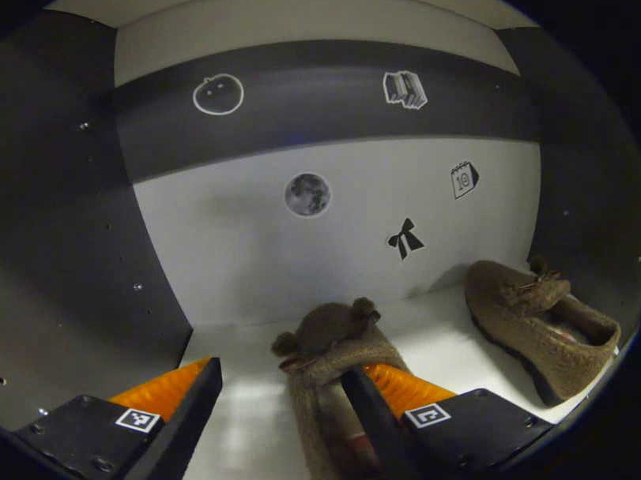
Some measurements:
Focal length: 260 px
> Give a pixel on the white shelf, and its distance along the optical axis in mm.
(239, 428), 139 mm
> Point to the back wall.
(262, 238)
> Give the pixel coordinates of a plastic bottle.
There isn't a plastic bottle in this view.
